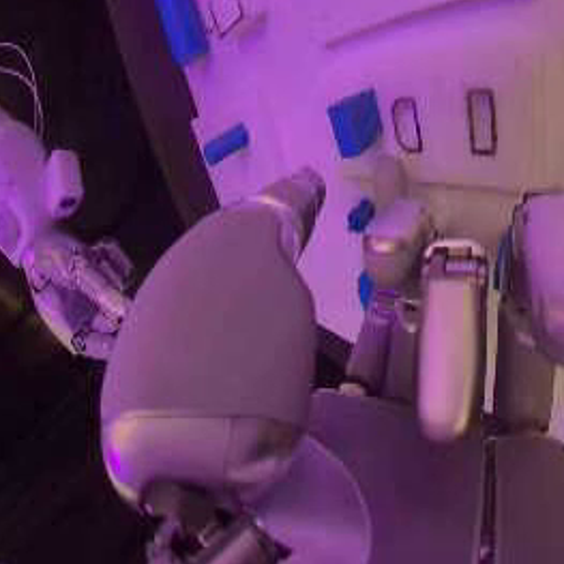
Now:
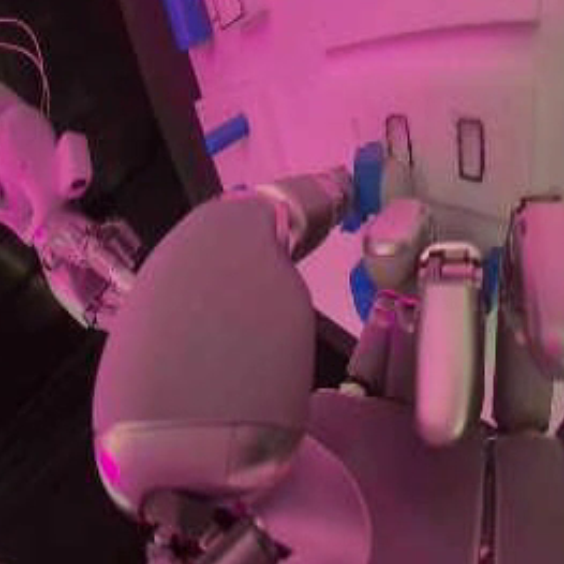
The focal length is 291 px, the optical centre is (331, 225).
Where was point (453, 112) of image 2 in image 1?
[461, 86]
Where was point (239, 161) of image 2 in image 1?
[237, 174]
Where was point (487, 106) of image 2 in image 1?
[495, 76]
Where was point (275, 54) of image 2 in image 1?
[274, 56]
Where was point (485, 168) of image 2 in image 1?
[497, 140]
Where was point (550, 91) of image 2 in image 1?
[555, 53]
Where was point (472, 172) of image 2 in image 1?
[484, 146]
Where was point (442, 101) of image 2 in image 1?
[448, 79]
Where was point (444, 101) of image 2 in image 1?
[451, 79]
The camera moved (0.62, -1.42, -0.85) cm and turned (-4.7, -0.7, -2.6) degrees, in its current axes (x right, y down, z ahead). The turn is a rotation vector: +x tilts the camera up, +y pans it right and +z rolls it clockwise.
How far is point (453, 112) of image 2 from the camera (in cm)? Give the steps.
In image 1: (461, 86)
Lens distortion: too large to triangulate
Depth ≈ 11.3 cm
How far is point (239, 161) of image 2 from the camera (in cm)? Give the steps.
In image 1: (237, 174)
Lens distortion: too large to triangulate
Depth ≈ 27.3 cm
